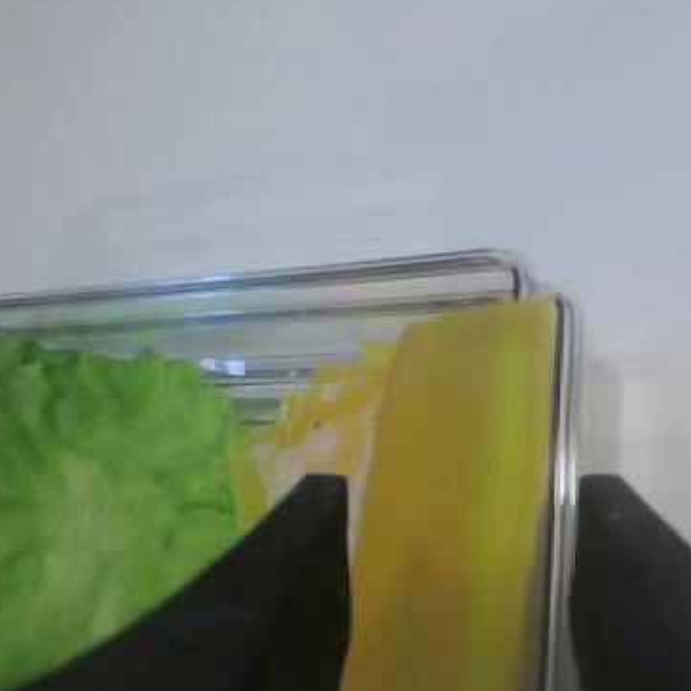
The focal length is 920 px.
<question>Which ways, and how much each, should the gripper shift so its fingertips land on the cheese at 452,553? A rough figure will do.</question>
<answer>0 centimeters to the left, 3 centimeters down and 4 centimeters forward</answer>
